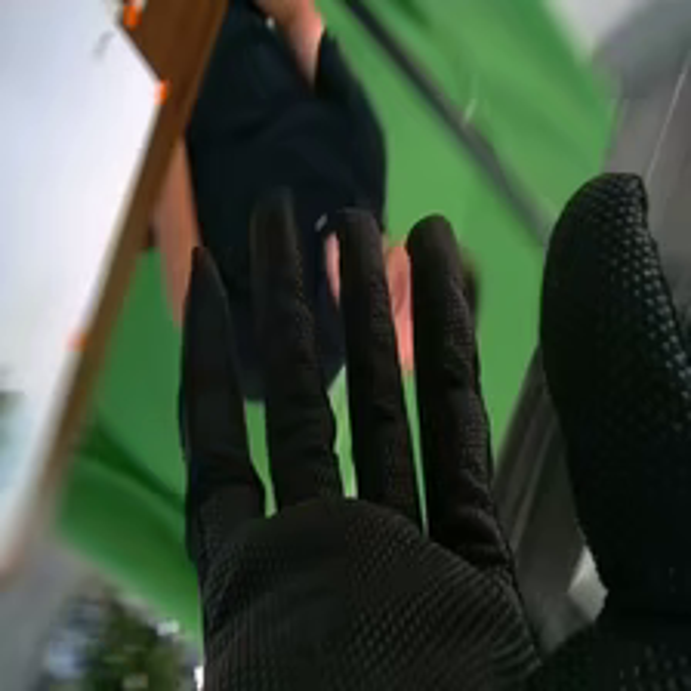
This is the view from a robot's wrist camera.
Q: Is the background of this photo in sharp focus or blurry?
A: blurry
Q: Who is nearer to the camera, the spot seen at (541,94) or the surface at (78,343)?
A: Pretty sure it's the surface at (78,343).
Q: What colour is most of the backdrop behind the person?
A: green
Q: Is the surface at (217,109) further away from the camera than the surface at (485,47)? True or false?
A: False.
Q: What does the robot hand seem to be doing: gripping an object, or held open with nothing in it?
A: held open with nothing in it
